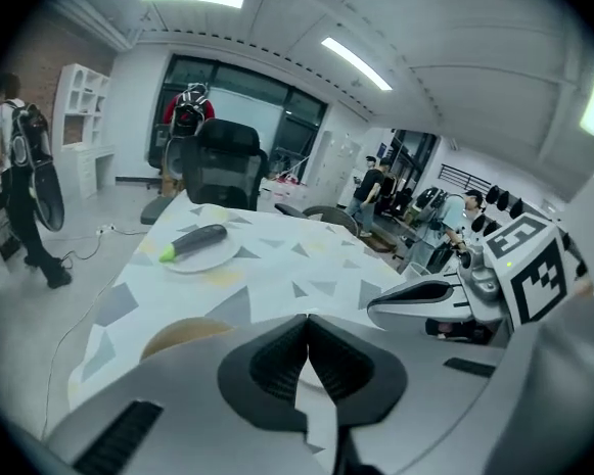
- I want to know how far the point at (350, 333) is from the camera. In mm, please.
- 74 millimeters
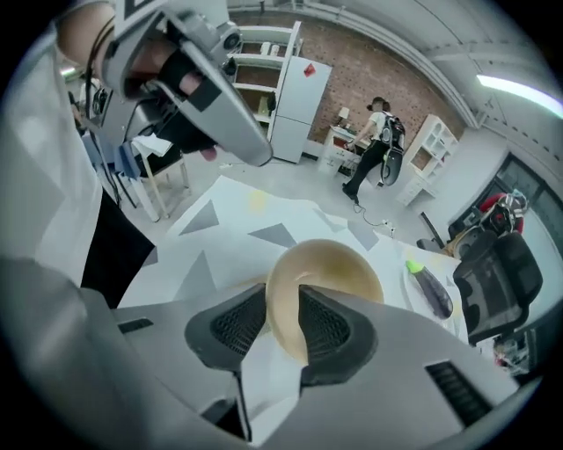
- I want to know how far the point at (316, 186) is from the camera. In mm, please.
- 1827 millimeters
